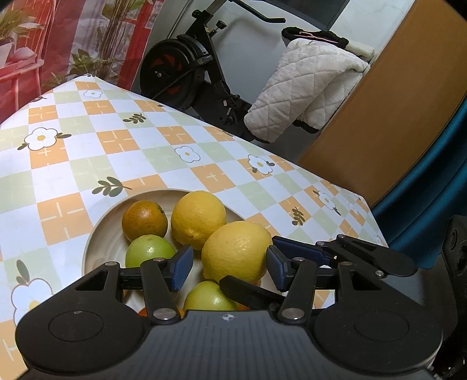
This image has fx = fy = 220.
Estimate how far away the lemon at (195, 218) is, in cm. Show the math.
True span ≈ 5.7 cm
Edges: (175, 239), (216, 197)
Span in the image = √((216 - 175)² + (239 - 197)²) = 59 px
Distance from the camera = focal length · true span / span in the image = 220 · 5.7 / 59 = 21.3 cm
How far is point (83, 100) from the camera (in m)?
0.314
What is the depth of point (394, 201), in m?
0.583
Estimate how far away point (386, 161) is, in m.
0.568
